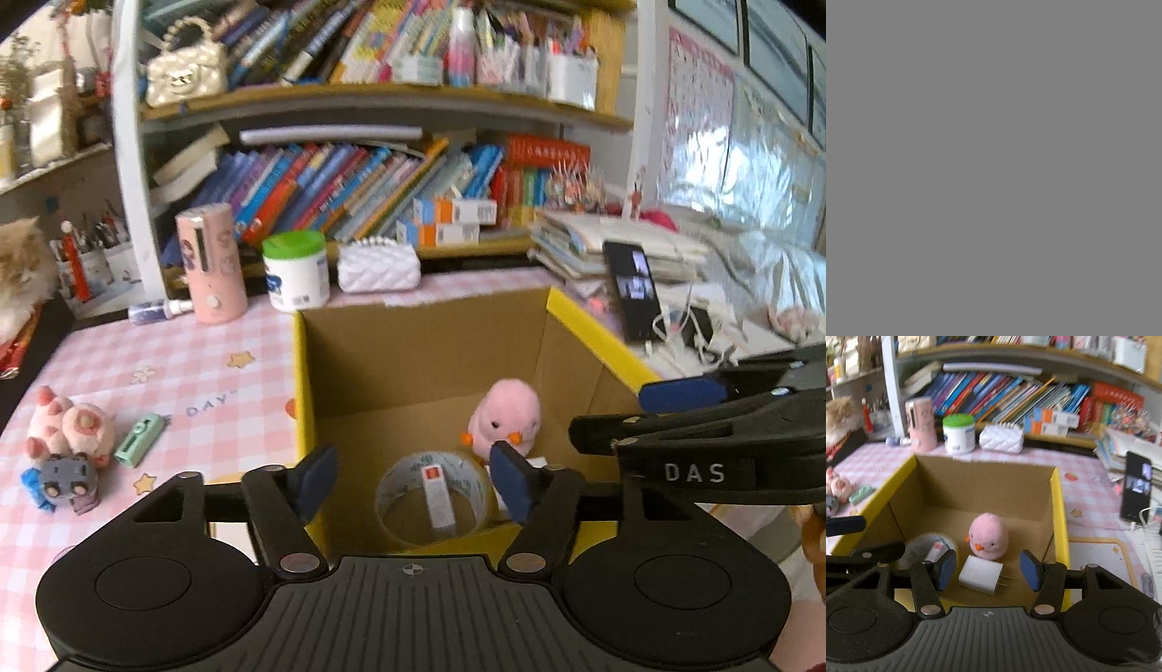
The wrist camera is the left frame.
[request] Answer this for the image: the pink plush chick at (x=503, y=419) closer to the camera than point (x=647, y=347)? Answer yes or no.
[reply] yes
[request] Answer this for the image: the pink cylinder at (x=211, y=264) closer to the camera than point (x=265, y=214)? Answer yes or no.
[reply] yes
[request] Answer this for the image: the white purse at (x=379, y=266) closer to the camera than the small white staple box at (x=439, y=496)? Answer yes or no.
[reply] no
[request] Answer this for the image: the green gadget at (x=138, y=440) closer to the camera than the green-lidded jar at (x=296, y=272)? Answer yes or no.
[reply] yes
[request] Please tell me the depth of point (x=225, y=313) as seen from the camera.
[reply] roughly 0.511 meters
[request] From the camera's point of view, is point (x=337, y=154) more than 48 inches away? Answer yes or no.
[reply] no
